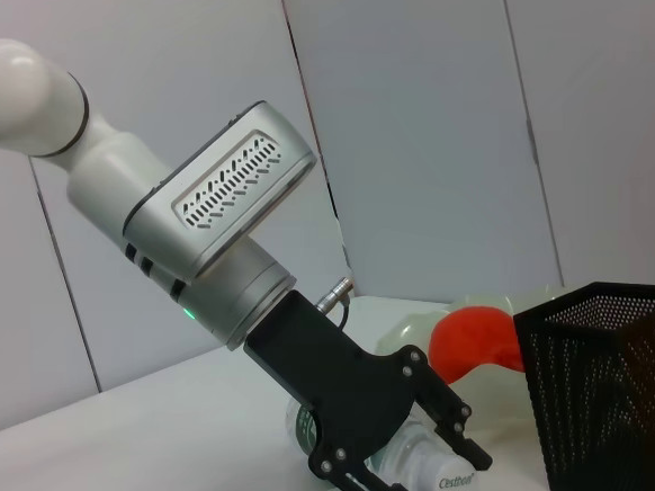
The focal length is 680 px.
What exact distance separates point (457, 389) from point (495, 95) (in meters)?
0.37

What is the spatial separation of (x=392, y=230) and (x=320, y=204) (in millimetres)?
149

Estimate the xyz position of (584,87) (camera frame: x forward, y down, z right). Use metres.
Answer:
(0.638, -0.147, 0.239)

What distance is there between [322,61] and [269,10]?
11.7cm

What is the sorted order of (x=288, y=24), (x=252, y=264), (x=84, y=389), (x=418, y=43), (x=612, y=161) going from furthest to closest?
(x=288, y=24)
(x=84, y=389)
(x=418, y=43)
(x=612, y=161)
(x=252, y=264)

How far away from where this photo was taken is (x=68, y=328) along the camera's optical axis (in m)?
0.89

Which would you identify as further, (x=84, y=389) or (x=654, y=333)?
(x=84, y=389)

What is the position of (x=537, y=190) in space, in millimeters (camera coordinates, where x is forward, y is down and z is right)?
(722, -58, 222)

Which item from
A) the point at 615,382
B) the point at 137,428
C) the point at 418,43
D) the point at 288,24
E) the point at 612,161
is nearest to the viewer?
the point at 615,382

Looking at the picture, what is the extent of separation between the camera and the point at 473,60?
744 mm

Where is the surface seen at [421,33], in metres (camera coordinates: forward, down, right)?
(0.797, -0.248, 0.110)

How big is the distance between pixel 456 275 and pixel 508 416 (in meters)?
0.38

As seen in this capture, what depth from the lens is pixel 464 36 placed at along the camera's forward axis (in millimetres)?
745

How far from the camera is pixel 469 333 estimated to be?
1.853 ft

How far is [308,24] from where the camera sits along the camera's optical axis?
3.223 ft

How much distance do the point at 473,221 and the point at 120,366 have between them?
50.3cm

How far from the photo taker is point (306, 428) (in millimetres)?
492

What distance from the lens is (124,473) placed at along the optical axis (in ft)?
2.01

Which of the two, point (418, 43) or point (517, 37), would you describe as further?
point (418, 43)

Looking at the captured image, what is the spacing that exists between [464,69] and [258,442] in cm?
45.3

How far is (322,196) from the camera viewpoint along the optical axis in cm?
106.2

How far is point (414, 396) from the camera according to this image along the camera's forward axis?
15.84 inches

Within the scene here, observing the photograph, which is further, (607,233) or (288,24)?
(288,24)
